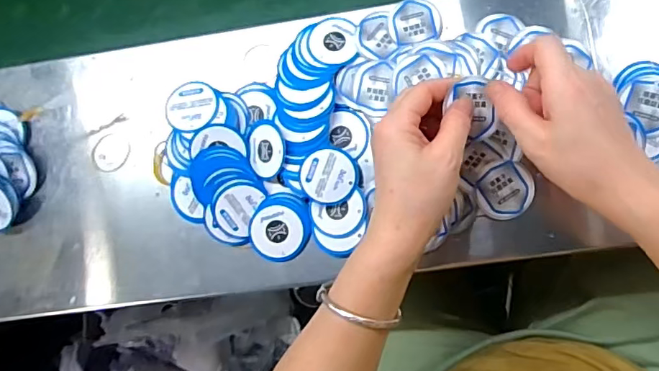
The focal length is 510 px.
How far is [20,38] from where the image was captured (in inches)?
23.01

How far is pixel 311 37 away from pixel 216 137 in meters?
0.120

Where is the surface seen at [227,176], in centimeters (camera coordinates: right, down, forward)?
(-8.3, -0.8, 45.7)

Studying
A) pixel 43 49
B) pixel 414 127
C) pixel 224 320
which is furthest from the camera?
pixel 224 320

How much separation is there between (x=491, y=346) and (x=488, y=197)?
17.9 cm

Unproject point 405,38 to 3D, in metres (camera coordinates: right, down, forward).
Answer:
(0.067, -0.128, 0.437)

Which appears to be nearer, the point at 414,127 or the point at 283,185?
the point at 414,127

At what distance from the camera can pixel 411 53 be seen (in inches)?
17.00

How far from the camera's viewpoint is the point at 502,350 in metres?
0.473

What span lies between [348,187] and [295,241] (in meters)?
0.066

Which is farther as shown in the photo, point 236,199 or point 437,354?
point 437,354

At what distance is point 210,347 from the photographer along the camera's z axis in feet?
2.545

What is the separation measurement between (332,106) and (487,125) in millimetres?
139

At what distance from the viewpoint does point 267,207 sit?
45.3 centimetres

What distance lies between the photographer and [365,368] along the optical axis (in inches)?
14.10

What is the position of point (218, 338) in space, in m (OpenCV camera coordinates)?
(-0.153, 0.219, 0.771)

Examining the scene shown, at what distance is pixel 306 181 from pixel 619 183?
9.65 inches

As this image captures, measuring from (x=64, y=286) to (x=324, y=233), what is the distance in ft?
0.790

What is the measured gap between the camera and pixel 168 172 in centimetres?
49.1

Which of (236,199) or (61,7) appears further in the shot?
(61,7)

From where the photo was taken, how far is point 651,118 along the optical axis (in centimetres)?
36.7

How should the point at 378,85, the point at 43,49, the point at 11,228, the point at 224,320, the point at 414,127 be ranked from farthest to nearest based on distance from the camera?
the point at 224,320
the point at 43,49
the point at 11,228
the point at 378,85
the point at 414,127

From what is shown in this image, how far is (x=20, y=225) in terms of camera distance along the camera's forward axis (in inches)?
20.33
